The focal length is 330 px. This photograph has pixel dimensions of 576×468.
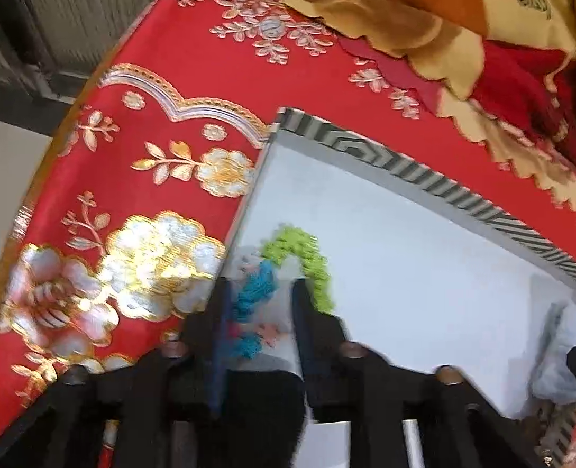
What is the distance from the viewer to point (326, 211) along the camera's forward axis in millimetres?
178

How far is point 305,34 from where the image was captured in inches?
8.25

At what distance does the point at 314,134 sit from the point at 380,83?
0.322ft

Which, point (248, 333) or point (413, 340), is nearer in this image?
point (248, 333)

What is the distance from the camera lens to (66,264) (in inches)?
5.26

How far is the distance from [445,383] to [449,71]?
24.6cm

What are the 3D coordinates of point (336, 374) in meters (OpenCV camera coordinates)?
(0.014, 0.038, 0.082)

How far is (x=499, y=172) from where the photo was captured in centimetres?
23.0

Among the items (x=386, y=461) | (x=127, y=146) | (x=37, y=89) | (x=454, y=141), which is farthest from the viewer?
(x=37, y=89)

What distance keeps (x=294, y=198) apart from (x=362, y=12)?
171mm

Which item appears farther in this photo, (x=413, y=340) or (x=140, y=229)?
(x=413, y=340)

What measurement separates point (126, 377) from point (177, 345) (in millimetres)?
17

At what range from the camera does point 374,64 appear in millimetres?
218

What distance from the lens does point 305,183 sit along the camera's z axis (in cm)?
17.8

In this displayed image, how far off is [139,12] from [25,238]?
0.681 m

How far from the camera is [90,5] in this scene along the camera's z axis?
52.1 cm

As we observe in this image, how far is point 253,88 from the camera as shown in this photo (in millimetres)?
190

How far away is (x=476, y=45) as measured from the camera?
213mm

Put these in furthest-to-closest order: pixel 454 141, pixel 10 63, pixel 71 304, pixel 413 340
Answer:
pixel 10 63 → pixel 454 141 → pixel 413 340 → pixel 71 304

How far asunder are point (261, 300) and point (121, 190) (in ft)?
0.301

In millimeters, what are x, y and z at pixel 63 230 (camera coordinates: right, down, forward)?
(-110, 0, 134)

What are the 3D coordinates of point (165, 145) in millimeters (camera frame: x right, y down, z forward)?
(-67, -49, 166)

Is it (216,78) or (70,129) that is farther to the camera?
(216,78)
